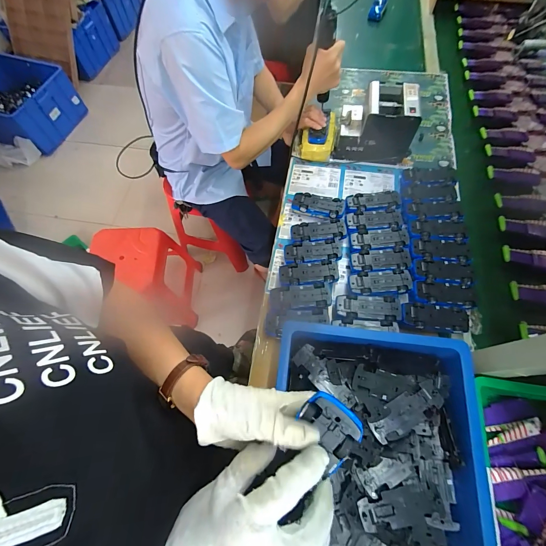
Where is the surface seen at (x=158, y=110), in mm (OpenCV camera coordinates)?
(-314, -447, 768)

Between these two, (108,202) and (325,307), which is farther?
(108,202)

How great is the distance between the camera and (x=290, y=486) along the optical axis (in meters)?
0.22

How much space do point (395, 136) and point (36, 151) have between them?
2.25 m

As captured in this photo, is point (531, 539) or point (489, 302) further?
point (489, 302)

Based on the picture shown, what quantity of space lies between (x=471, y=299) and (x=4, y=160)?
8.781ft

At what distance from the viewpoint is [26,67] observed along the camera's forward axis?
189.7cm

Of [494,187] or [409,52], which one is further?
[409,52]

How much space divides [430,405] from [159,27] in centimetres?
91.1

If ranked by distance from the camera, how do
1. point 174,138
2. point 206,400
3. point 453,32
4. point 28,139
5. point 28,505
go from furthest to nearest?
point 28,139 > point 453,32 > point 174,138 > point 206,400 > point 28,505

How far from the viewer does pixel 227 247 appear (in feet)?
4.36

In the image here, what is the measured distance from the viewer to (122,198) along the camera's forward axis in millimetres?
2054

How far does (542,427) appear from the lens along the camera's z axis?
1.573ft

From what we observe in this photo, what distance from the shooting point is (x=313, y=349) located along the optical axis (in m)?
0.51

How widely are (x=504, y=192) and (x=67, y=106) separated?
8.032 feet

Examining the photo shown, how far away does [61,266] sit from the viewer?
0.30 m

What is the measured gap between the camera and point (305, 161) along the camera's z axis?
0.80 meters

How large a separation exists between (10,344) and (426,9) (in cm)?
159.9

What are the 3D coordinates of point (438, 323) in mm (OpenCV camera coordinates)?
(333, 102, 559)

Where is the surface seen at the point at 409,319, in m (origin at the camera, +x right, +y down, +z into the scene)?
(0.276, 0.093, 0.561)

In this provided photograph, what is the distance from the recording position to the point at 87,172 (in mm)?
1966

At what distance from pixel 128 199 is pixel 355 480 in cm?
218.2

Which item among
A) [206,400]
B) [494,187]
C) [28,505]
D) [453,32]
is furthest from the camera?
[453,32]
